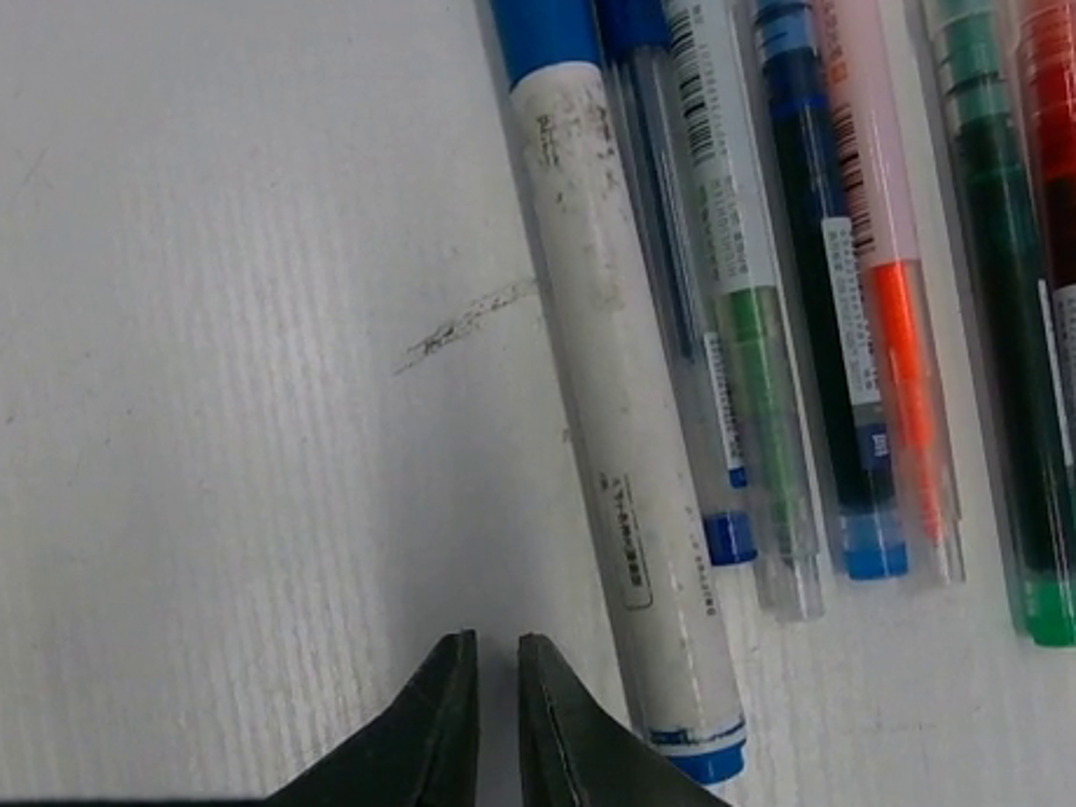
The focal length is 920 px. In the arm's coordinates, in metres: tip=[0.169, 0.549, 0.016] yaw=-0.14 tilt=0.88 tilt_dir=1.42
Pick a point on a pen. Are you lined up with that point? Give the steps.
Pen: pixel (1058, 45)
Going straight down, the gripper lands at: (494, 614)
Offset right in the picture: about 0.091 m
Offset up in the picture: about 0.093 m
Picture right, in the arm's axes = (cos(yaw), sin(yaw)) = (cos(-0.14), sin(-0.14)) = (0.990, -0.140)
Picture up, in the arm's axes = (-sin(yaw), cos(yaw)) = (0.140, 0.990)
Move = offset right * picture right + offset up * picture up = 0.091 * (0.990, -0.140) + 0.093 * (0.140, 0.990) = (0.103, 0.079) m
New position = tip + move = (0.169, 0.549) + (0.103, 0.079) = (0.272, 0.628) m
Distance to move = sqrt(0.103^2 + 0.079^2) = 0.130 m
Lined up (within 0.02 m)? 0.130 >= 0.02, so no
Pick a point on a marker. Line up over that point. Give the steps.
Marker: pixel (637, 480)
Going straight down, the gripper lands at: (494, 614)
Offset right in the picture: about 0.022 m
Offset up in the picture: about 0.021 m
Picture right, in the arm's axes = (cos(yaw), sin(yaw)) = (cos(-0.14), sin(-0.14)) = (0.990, -0.140)
Picture up, in the arm's axes = (-sin(yaw), cos(yaw)) = (0.140, 0.990)
Move = offset right * picture right + offset up * picture up = 0.022 * (0.990, -0.140) + 0.021 * (0.140, 0.990) = (0.025, 0.018) m
New position = tip + move = (0.169, 0.549) + (0.025, 0.018) = (0.194, 0.567) m
Distance to move = sqrt(0.025^2 + 0.018^2) = 0.031 m
Lined up before the move (within 0.02 m)? 0.031 >= 0.02, so no
